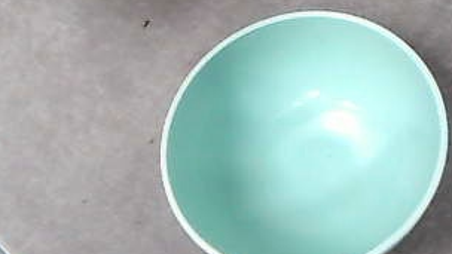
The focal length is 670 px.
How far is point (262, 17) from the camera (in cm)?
37.4
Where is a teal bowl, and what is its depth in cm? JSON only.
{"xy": [304, 141], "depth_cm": 33.5}
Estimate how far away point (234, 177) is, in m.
0.331
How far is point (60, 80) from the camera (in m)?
0.410
